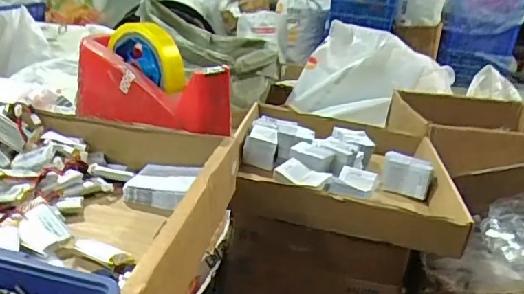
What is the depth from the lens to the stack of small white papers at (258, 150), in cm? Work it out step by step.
Opposite edges: (265, 126), (255, 167)
Actual size parallel to the image plane ≈ 7.5 cm
Size in the image = √((265 − 255)² + (167 − 126)²) = 42 px
Focal length ≈ 500 px
Distance = focal length × actual size / size in the image = 500 × 7.5 / 42 = 89.3 cm
